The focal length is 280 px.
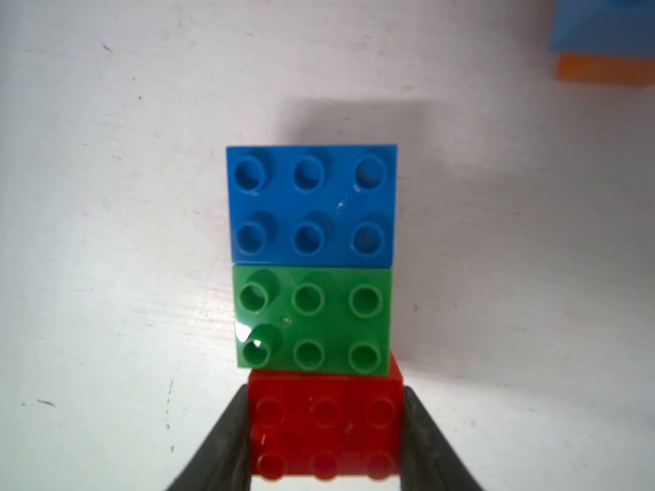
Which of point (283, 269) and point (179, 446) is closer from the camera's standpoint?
point (283, 269)

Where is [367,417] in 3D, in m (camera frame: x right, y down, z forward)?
(0.012, 0.046, 0.080)

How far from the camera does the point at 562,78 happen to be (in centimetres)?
10.0

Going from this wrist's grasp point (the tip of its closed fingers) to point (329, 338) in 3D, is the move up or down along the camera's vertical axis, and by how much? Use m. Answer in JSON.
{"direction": "up", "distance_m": 0.025}

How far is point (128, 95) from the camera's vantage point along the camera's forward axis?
0.359 ft

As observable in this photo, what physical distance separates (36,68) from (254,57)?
92 mm

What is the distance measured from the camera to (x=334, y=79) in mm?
104

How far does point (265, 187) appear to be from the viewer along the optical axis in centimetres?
7.4

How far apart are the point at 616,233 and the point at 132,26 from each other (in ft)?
0.665

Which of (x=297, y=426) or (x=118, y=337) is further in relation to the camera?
(x=118, y=337)

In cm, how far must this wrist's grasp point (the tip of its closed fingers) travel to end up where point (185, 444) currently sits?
9.4

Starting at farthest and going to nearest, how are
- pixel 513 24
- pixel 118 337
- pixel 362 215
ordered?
pixel 118 337
pixel 513 24
pixel 362 215

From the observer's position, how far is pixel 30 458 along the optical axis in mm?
145

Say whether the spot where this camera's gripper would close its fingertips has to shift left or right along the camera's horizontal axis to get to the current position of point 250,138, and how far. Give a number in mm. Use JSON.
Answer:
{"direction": "left", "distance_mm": 30}

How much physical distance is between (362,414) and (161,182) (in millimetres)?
113

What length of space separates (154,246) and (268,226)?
7.5 centimetres

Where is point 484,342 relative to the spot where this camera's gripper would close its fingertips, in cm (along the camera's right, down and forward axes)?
(6.9, -1.1, 2.5)

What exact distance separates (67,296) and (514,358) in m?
0.204

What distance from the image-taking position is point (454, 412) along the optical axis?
0.417 ft

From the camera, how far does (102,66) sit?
108 millimetres

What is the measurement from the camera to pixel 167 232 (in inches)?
4.67

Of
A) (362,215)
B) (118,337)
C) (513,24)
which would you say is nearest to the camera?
(362,215)

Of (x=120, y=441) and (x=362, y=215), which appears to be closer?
(x=362, y=215)

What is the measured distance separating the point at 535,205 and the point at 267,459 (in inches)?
5.01

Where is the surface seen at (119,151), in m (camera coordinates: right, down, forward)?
(-0.088, -0.037, 0.114)

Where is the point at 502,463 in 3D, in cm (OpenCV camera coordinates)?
(8.1, 9.4, 13.0)

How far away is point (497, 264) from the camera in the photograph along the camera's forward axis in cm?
11.4
